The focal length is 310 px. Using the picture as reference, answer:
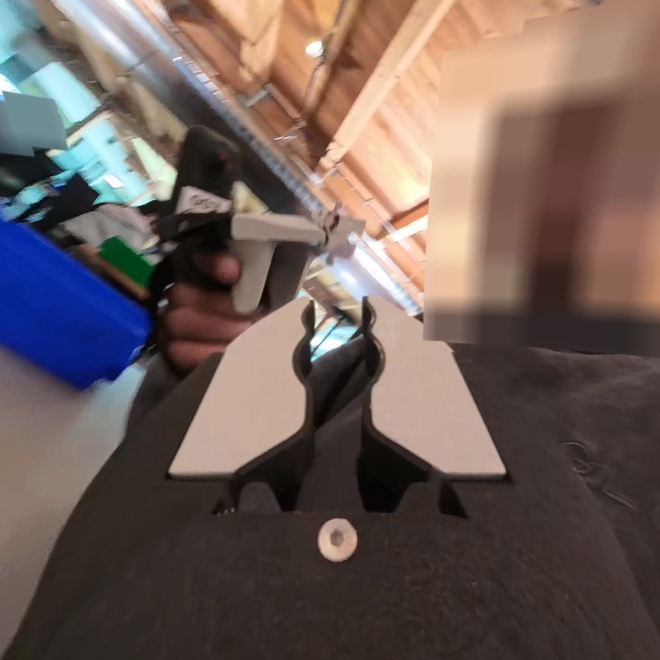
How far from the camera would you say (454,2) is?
76.44 inches

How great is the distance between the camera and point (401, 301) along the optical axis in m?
4.271

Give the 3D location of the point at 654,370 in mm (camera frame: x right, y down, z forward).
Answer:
(298, 37, 276)

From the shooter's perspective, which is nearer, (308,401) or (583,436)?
(308,401)

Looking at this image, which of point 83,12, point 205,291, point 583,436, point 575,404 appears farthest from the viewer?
point 83,12

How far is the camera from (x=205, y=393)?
0.082 metres

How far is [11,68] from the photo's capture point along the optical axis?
166.76 inches

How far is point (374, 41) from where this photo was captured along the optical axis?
242.0 cm

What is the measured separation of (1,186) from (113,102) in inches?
114.70

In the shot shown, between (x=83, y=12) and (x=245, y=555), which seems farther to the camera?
(x=83, y=12)

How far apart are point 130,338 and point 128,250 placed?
55.06 inches

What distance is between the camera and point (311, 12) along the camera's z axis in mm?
2593

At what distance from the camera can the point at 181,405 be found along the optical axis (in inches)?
3.10

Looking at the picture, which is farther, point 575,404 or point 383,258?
point 383,258

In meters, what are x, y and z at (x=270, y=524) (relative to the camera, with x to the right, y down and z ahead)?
(-0.009, 0.031, 0.052)

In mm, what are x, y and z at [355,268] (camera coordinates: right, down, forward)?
(382, -884, 4457)

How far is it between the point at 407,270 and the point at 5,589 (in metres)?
4.602

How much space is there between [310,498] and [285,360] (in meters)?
0.248

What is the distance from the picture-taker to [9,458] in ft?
0.873

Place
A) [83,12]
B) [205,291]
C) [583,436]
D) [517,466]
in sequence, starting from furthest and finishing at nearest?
1. [83,12]
2. [583,436]
3. [205,291]
4. [517,466]

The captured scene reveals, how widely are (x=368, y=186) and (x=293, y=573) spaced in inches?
163.98

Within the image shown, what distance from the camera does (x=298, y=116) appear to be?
360.3cm

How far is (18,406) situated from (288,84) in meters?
4.144
